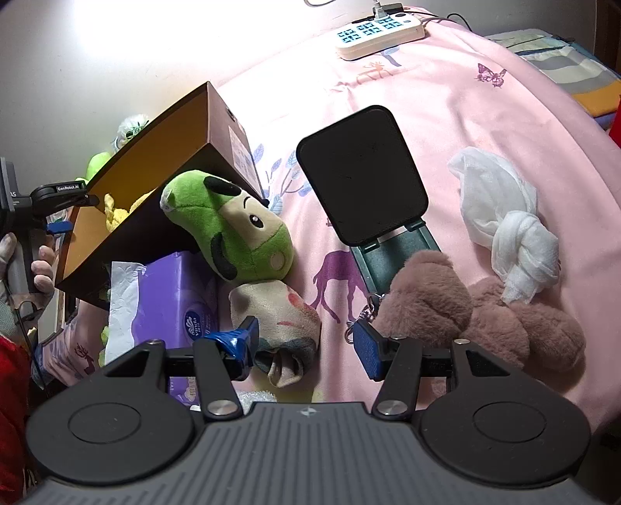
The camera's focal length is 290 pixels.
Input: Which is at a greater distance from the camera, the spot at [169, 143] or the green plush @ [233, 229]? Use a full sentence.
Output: Of the spot at [169, 143] and the green plush @ [233, 229], the camera is farther from the spot at [169, 143].
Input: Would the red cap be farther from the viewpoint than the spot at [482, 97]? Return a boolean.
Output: I can't find the red cap in this picture.
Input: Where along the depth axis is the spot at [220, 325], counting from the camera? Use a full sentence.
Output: By my estimate, the spot at [220, 325] is 29.0 cm from the camera.
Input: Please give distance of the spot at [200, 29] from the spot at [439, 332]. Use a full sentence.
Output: The Euclidean distance from the spot at [200, 29] to the spot at [439, 332] measures 69.5 cm.
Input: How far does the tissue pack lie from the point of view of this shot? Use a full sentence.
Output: The tissue pack has a depth from the camera of 24.4 cm.
